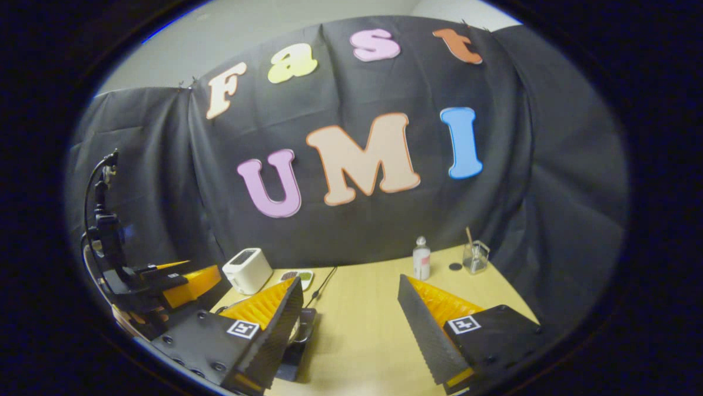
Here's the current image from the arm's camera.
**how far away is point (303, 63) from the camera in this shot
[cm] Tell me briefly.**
Depth: 55.0 centimeters.

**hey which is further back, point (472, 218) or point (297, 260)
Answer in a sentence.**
The farther one is point (297, 260).

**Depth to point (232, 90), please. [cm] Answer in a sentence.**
It's roughly 58.0 centimeters from the lens.

